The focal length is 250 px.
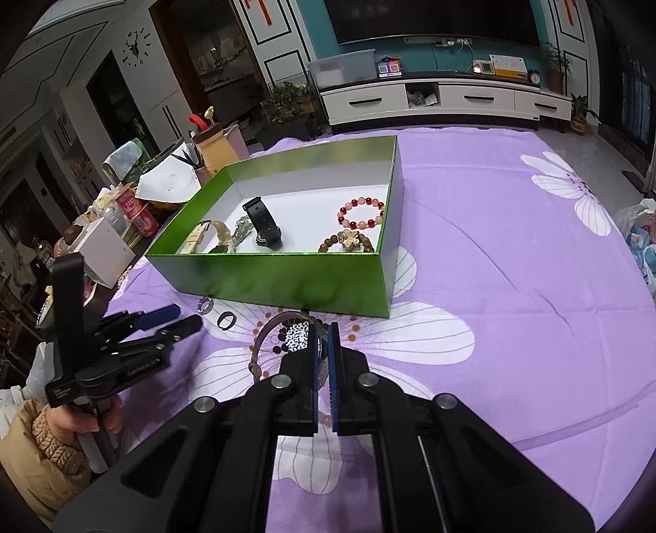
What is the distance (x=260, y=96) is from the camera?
317.2 cm

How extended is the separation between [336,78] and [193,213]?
1.700 m

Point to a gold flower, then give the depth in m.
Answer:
(348, 241), 0.253 m

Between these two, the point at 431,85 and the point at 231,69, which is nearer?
the point at 431,85

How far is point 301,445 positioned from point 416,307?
0.463 feet

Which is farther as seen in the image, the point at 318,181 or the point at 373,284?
the point at 318,181

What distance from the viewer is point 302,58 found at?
152.8cm

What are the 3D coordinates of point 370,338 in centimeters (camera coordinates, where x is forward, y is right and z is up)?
(19.2, 3.6, -5.7)

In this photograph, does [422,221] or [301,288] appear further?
[422,221]

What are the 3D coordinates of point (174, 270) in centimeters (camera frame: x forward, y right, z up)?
(25.1, -17.1, -0.4)

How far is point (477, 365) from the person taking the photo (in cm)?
14.9

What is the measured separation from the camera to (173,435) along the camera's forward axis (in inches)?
2.00

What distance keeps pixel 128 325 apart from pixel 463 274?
1.103 ft

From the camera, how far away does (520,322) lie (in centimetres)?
15.5

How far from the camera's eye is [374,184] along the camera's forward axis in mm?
331

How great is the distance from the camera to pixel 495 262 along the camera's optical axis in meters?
0.199

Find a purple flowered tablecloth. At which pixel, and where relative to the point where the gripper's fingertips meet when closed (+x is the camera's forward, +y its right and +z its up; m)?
(513,253), offset (0.069, 0.186, 0.049)

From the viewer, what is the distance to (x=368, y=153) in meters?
0.297

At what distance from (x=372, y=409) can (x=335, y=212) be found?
0.878 ft
